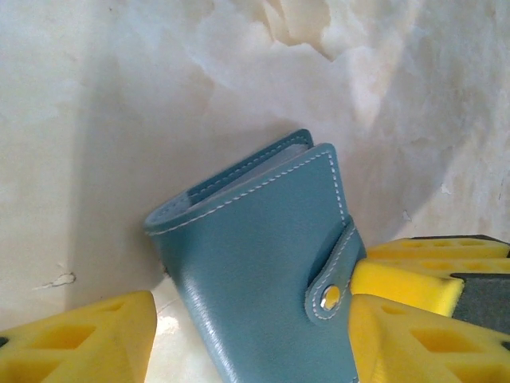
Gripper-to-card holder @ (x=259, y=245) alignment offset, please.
Right: 0.2cm / up: 1.5cm.
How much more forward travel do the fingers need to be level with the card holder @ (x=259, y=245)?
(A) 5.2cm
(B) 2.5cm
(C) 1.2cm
C
